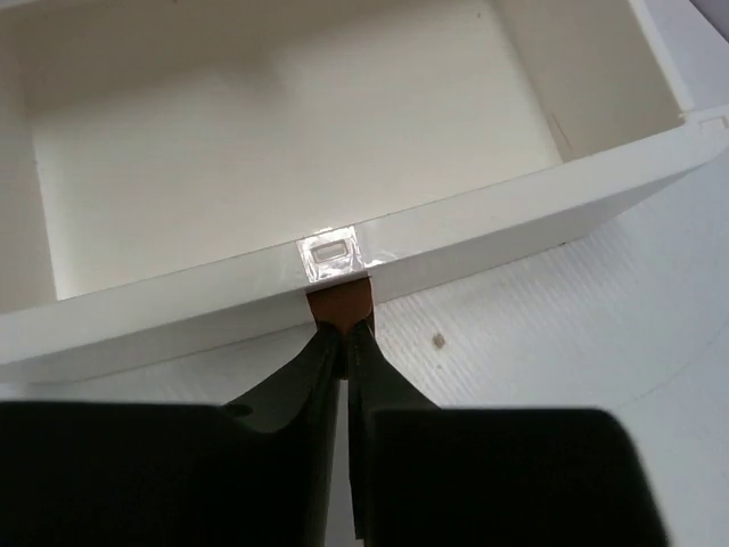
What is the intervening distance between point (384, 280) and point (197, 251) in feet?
0.302

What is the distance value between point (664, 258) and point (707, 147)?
0.261 ft

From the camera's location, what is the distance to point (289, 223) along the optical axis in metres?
0.203

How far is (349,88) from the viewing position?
21.7 centimetres

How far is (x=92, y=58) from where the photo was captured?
0.215 metres

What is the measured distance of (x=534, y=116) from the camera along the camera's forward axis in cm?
21.7

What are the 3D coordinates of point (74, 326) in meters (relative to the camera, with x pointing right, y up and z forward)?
(-0.084, -0.013, 0.127)

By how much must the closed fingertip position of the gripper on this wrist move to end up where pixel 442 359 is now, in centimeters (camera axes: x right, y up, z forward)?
(4.0, -1.8, 4.4)

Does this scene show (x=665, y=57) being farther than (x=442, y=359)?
No

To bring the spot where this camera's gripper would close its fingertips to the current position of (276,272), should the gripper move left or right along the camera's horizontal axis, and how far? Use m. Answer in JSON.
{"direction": "left", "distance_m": 0.020}

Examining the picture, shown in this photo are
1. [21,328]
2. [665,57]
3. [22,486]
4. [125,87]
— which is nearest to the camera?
[22,486]

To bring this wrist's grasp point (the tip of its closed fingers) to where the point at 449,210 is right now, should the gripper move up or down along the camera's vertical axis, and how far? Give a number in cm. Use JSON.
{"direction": "up", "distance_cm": 3.8}

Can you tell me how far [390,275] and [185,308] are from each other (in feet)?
0.219

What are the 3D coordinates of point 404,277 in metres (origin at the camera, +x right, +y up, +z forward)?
(0.015, 0.001, 0.164)

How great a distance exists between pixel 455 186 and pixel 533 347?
0.266 ft

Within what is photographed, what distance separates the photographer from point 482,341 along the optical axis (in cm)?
19.6

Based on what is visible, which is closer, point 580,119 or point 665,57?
point 665,57

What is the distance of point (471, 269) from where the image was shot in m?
0.189

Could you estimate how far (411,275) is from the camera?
16.5cm

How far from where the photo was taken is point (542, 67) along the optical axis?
0.208 m

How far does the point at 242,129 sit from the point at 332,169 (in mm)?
47

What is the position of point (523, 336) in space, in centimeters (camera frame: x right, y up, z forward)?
(7.0, -2.5, 19.6)

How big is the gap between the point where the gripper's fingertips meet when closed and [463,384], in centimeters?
7.0

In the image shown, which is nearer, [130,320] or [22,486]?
[22,486]

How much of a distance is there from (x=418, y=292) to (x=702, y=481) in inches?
5.66

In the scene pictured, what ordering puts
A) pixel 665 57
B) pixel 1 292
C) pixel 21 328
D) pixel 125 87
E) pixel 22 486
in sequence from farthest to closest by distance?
pixel 125 87 > pixel 1 292 > pixel 665 57 > pixel 21 328 > pixel 22 486

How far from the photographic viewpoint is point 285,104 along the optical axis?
21.4cm
